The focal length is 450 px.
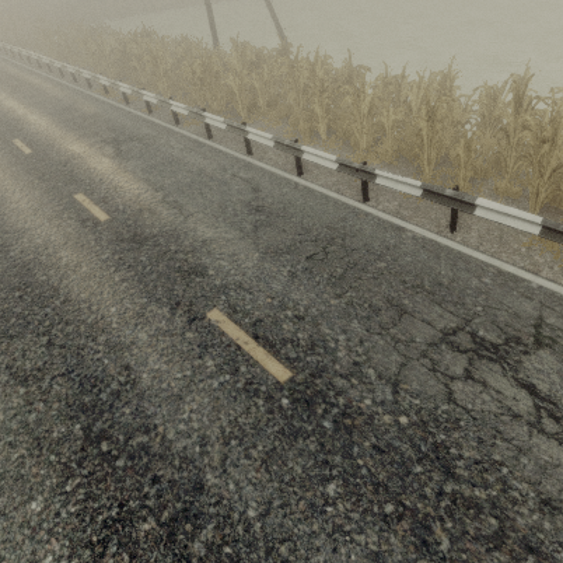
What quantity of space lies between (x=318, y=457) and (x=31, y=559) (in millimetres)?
2786

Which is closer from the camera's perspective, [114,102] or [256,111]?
[256,111]

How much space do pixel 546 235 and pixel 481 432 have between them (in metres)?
3.08

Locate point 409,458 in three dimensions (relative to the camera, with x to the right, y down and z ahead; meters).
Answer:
(1.29, 1.74, 4.51)

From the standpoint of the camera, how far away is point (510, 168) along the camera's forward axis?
852 centimetres

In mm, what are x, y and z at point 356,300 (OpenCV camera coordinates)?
(1089, 254, 6379)

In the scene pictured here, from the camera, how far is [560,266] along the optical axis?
6435 millimetres

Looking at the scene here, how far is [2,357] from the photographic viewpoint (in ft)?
22.4

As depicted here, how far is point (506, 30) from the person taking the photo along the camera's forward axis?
68.3ft

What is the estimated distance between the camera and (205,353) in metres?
6.09

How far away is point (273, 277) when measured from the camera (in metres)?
7.07

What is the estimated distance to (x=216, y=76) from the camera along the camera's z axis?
46.2ft

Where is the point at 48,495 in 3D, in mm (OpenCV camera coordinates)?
(-2366, 2166, 5063)

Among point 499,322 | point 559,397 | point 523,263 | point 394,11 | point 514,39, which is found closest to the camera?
point 559,397

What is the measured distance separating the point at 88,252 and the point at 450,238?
6.47 m

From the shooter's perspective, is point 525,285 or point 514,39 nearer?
point 525,285

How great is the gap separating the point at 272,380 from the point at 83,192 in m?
7.46

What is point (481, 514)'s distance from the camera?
4008 millimetres

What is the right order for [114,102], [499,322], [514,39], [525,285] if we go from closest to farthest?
[499,322]
[525,285]
[114,102]
[514,39]

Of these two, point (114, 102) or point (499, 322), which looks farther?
point (114, 102)

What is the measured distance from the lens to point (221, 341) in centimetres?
621

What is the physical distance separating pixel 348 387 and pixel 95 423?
9.73 ft

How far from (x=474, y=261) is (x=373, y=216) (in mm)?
2118
